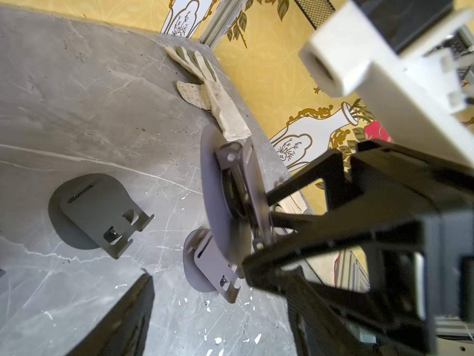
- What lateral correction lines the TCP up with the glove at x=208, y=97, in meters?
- Left by 0.018 m.
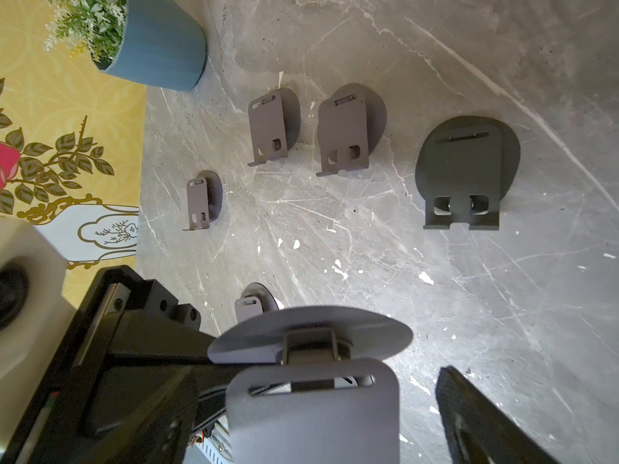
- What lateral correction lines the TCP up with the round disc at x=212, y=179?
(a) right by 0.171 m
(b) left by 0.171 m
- (b)
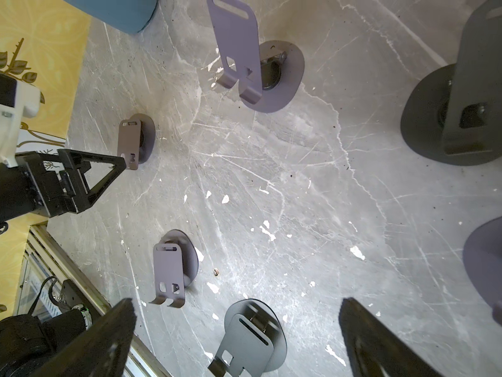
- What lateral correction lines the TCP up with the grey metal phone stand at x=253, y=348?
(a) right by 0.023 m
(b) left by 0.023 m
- (a)
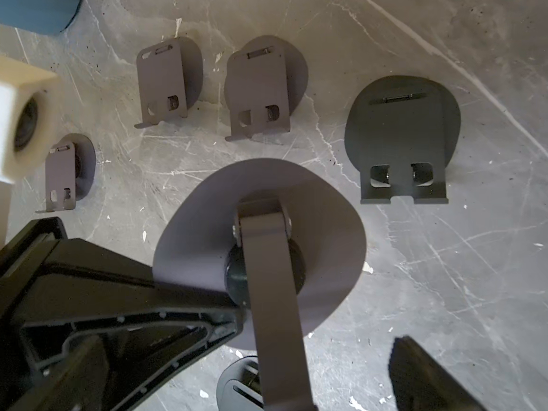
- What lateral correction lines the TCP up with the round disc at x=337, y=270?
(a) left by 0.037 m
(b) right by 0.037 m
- (b)
